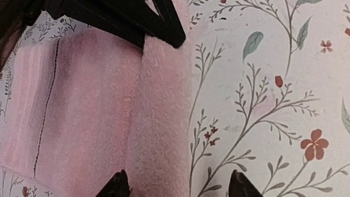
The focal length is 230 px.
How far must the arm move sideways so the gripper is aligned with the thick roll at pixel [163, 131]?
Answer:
8 millimeters left
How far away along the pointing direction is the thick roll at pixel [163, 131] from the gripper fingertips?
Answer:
roughly 23 millimeters
